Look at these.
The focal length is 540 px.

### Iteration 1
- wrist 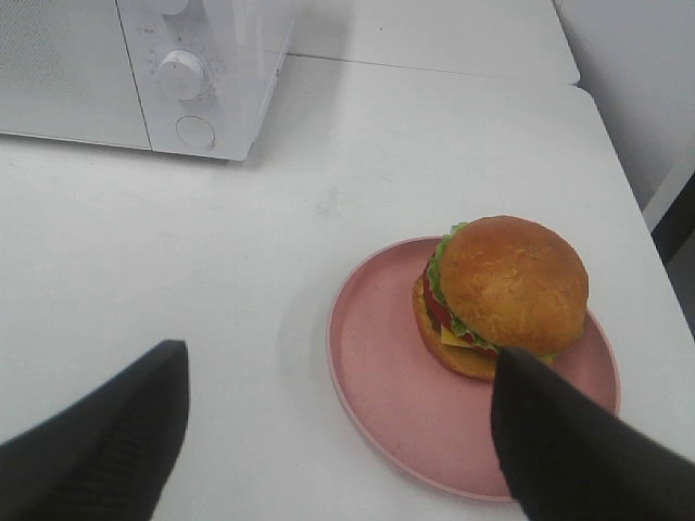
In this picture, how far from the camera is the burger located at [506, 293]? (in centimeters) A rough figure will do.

Approx. 33 cm

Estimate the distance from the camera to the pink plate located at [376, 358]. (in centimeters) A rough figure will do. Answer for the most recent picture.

Approx. 39 cm

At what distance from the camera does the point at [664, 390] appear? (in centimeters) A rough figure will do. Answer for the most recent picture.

Approx. 39 cm


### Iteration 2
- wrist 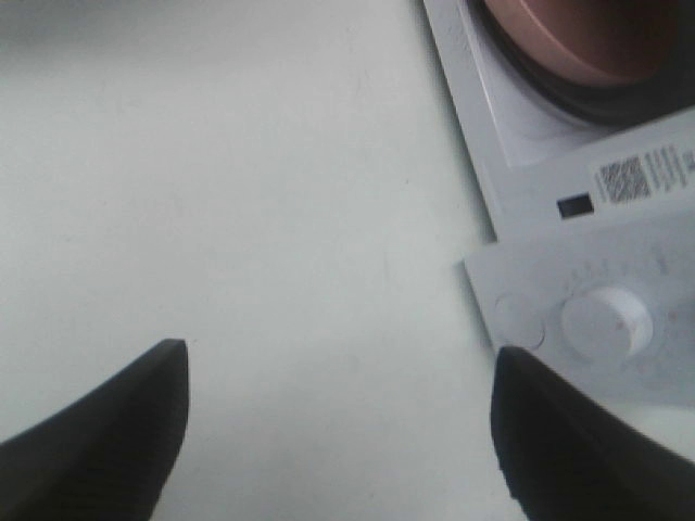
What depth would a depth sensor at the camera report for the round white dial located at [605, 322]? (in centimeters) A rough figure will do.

Approx. 27 cm

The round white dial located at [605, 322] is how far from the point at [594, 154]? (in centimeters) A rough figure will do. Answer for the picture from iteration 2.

Approx. 8 cm


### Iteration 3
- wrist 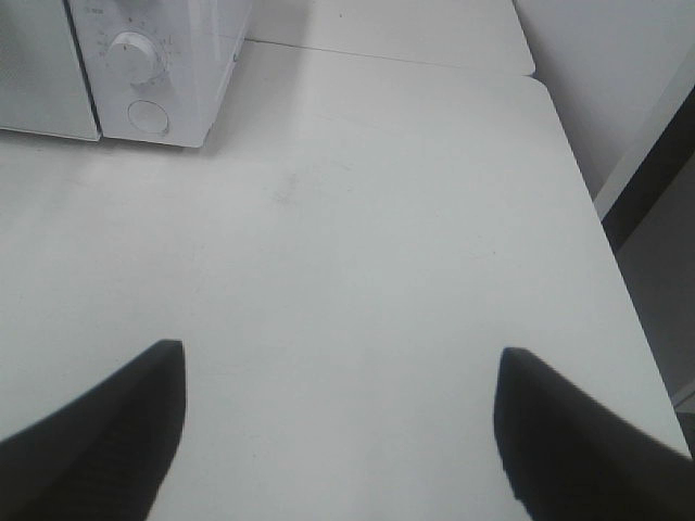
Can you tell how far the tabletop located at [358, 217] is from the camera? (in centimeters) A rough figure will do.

Approx. 49 cm


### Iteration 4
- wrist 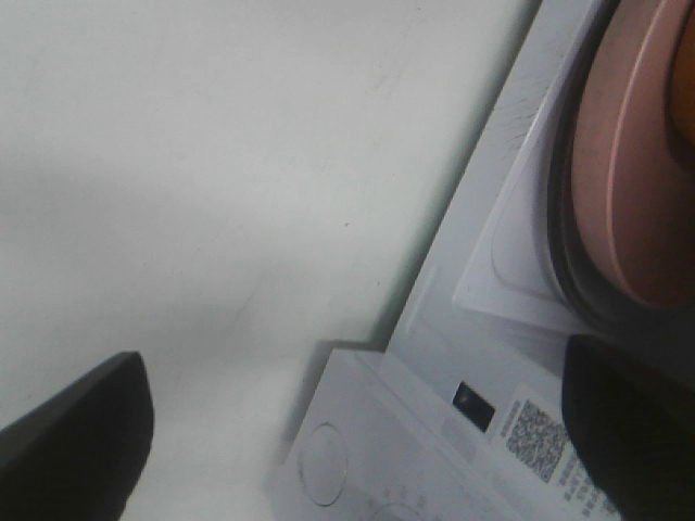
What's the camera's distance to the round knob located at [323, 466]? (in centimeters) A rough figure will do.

Approx. 25 cm


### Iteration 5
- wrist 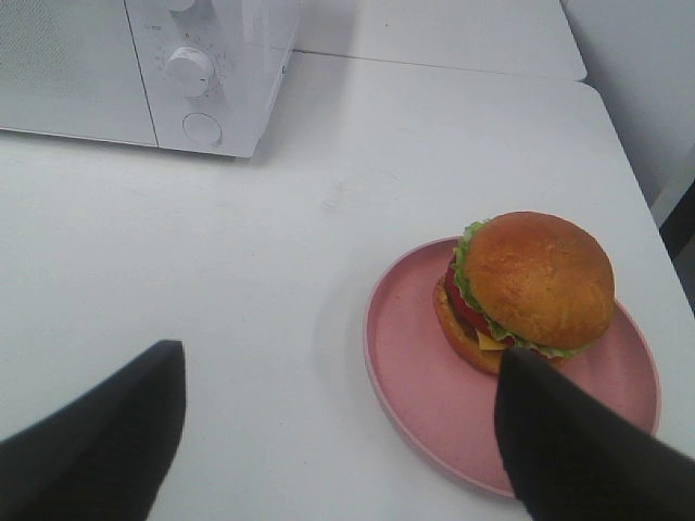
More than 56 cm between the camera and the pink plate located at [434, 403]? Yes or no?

No

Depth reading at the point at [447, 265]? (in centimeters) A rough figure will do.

Approx. 44 cm

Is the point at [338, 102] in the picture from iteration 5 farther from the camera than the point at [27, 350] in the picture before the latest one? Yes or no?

Yes

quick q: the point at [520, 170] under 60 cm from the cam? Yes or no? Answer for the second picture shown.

Yes

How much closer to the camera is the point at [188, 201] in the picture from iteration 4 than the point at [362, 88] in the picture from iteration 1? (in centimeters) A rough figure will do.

42 cm

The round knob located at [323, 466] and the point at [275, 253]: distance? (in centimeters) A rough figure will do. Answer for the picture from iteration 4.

Approx. 10 cm

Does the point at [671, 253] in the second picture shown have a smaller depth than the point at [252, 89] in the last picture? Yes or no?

Yes

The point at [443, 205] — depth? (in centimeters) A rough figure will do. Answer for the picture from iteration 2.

Approx. 36 cm

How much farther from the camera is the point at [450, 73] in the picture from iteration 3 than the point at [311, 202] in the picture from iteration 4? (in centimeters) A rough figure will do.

42 cm

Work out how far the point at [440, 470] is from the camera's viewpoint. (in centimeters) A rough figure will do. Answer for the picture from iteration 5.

Approx. 34 cm

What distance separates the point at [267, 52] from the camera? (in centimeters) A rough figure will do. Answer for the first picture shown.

Approx. 56 cm

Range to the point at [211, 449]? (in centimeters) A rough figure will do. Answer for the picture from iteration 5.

Approx. 34 cm

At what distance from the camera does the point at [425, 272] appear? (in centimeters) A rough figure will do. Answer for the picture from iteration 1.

Approx. 39 cm

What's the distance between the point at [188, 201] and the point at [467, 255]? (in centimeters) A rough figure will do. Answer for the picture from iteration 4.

Approx. 12 cm

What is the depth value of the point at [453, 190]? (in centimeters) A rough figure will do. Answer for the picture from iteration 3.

Approx. 53 cm

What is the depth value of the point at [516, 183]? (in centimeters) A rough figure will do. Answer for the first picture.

Approx. 54 cm

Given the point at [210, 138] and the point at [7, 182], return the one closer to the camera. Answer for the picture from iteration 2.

The point at [7, 182]

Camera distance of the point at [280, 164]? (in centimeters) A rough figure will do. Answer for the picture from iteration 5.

Approx. 54 cm

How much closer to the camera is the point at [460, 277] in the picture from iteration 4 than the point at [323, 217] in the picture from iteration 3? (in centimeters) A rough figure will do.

24 cm

